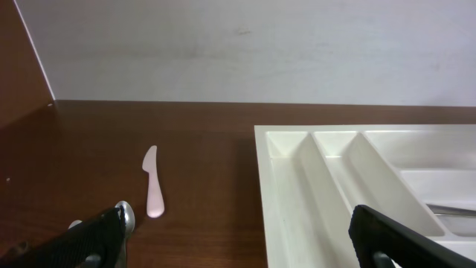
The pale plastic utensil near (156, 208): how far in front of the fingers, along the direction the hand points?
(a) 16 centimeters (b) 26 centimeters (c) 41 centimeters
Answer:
a
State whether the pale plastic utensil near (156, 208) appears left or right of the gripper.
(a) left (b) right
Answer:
a
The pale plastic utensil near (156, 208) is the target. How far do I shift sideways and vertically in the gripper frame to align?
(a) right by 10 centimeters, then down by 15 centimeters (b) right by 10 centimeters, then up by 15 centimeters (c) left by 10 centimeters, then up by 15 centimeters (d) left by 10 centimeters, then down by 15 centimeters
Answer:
d
